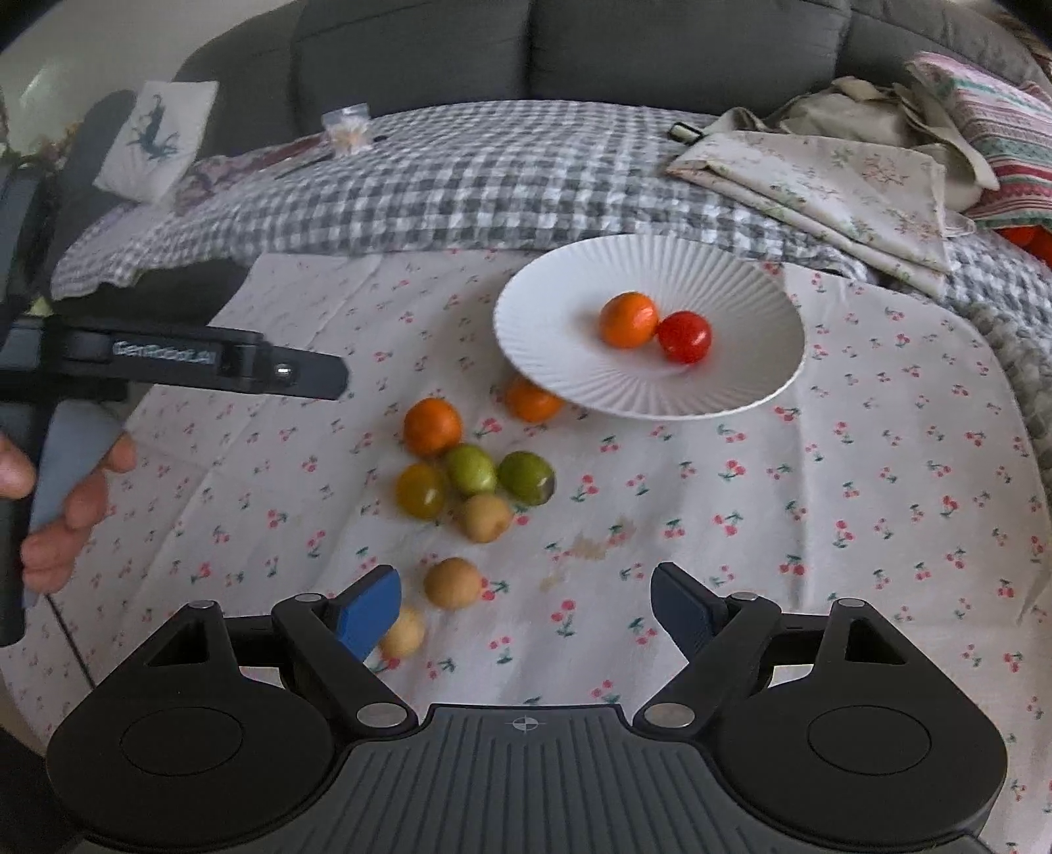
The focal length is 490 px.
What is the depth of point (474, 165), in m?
0.47
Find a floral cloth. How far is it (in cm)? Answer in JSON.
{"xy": [871, 200], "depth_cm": 38.8}
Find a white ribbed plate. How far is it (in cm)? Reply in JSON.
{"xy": [546, 313], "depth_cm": 34.7}
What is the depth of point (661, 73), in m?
0.64
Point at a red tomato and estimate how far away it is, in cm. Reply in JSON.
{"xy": [684, 333], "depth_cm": 30.8}
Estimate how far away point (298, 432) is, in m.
0.34
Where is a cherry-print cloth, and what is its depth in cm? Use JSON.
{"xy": [885, 481], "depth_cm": 24.7}
